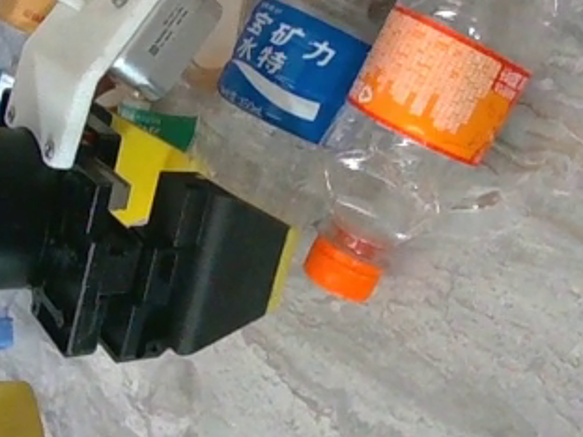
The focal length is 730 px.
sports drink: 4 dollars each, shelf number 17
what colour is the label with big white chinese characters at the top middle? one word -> blue
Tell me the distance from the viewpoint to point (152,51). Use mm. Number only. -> 235
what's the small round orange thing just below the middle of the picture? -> it's a screw cap.
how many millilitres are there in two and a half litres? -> there are 2500 millilitres in two and a half litres.
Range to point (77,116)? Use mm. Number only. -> 227
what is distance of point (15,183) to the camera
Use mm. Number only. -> 237
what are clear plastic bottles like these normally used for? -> holding drinks
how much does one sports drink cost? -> one sports drink costs 4 dollars.
